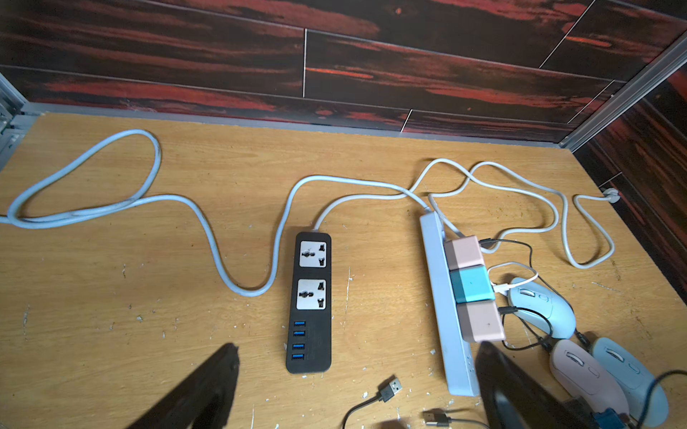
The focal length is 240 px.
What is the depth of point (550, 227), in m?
0.465
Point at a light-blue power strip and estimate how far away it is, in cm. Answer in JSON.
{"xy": [459, 367], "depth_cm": 27.2}
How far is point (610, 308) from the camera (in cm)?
41.5
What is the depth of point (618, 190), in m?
0.576
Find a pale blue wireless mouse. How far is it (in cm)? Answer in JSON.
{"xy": [533, 297], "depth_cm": 35.6}
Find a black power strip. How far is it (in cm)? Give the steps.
Position in the image: (308, 344)
Opposite edges: (290, 302), (330, 302)
Size in pixels = 330 - 290 = 40 px
Physical size ≈ 4.7 cm
Depth = focal length × physical size / size in pixels = 240 × 4.7 / 40 = 28.2 cm
